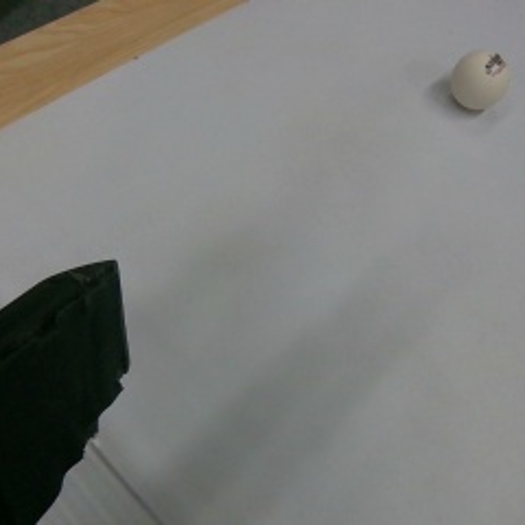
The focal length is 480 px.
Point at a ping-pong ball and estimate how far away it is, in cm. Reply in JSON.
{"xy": [480, 75], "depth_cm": 31.9}
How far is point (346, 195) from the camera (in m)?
0.30
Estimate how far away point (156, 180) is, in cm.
28.9
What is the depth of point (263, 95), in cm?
33.2
